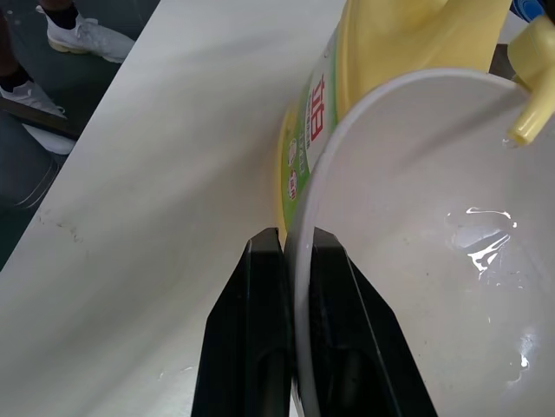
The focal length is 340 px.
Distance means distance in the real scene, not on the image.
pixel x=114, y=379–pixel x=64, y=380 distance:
25 millimetres
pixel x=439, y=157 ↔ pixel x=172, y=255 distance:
170 millimetres
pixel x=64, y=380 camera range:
180 millimetres
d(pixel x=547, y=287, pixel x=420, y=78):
109 millimetres
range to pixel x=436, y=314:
135 millimetres
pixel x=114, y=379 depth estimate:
186 millimetres
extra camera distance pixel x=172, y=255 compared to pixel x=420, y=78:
132 millimetres
